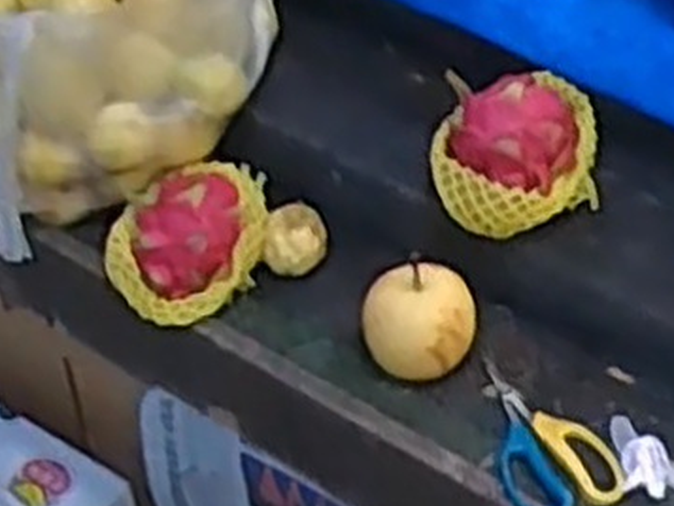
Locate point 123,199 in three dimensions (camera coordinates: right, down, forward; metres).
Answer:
(-0.161, -0.040, 1.074)

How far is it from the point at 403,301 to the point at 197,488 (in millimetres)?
553

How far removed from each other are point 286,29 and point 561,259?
328 millimetres

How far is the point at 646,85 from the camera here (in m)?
0.989

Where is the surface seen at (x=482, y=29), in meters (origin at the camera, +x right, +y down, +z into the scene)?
(0.112, -0.173, 1.074)

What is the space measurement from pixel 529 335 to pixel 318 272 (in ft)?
0.562

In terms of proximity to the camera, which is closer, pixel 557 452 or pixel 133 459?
pixel 557 452

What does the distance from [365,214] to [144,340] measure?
0.190 metres

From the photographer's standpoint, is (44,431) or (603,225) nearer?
(603,225)

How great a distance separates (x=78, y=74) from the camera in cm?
103.8

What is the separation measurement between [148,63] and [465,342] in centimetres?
31.5

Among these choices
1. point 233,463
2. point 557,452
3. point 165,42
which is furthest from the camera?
point 233,463

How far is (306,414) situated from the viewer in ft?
3.249

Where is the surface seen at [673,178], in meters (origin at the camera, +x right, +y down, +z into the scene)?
(0.250, -0.056, 1.018)

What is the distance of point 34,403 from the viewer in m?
1.528

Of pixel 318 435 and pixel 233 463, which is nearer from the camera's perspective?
pixel 318 435

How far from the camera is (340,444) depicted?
985mm

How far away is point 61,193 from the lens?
108.9cm

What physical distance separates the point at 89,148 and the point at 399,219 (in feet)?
0.769

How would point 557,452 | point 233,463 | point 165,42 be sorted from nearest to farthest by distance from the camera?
point 557,452 < point 165,42 < point 233,463

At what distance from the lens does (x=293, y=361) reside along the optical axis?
101.8cm

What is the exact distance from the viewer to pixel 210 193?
1.035 meters

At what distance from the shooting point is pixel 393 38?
3.735ft
